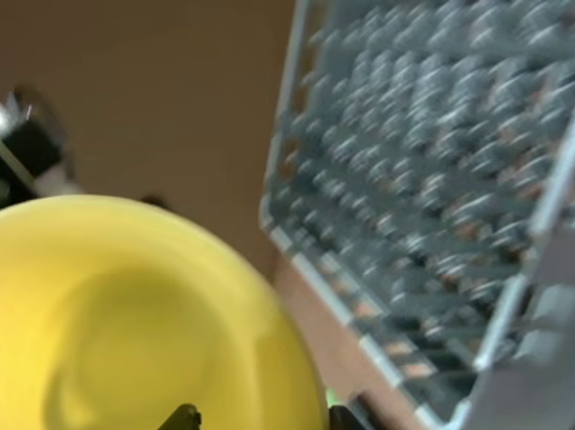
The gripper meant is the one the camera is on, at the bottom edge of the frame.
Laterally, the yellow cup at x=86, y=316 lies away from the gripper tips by 5.0 centimetres left.
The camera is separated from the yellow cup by 13.1 centimetres.
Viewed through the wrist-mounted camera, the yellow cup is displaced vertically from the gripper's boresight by 0.1 centimetres up.
